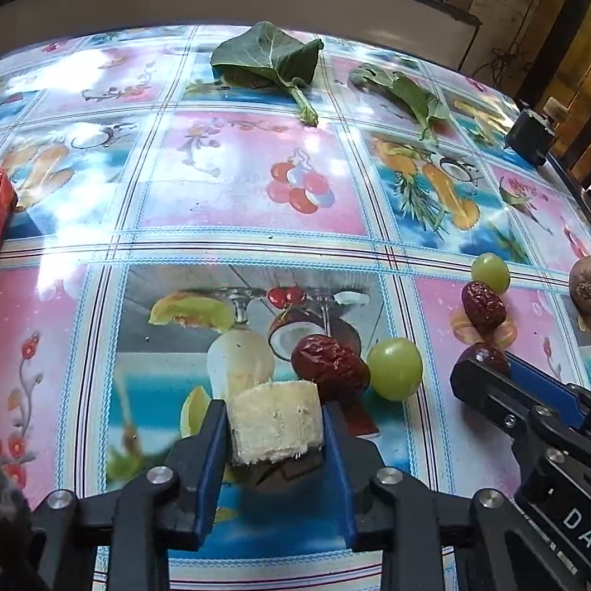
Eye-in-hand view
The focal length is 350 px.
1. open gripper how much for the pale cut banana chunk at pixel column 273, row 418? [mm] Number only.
29
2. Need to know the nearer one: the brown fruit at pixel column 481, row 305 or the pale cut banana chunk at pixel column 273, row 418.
pale cut banana chunk
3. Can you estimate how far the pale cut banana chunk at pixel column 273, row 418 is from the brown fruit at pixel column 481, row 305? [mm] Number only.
128
